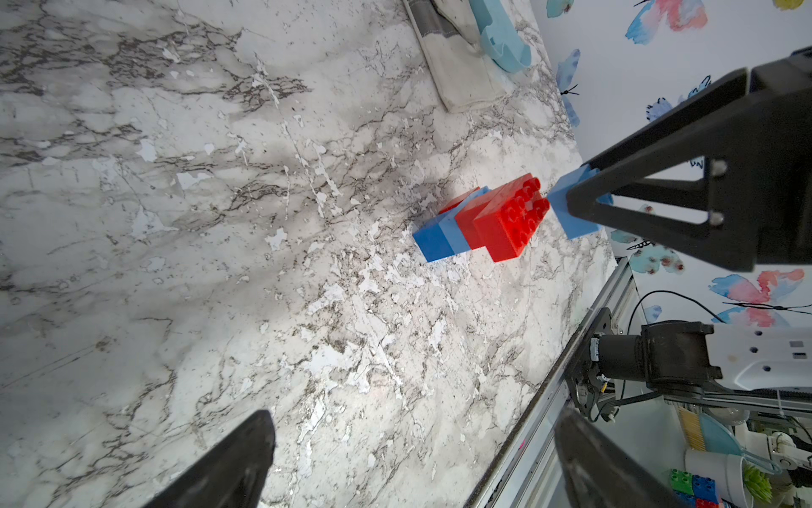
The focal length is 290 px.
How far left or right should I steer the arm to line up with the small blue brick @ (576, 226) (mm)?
Right: 98 mm.
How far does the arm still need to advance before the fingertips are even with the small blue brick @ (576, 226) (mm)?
About 94 mm.
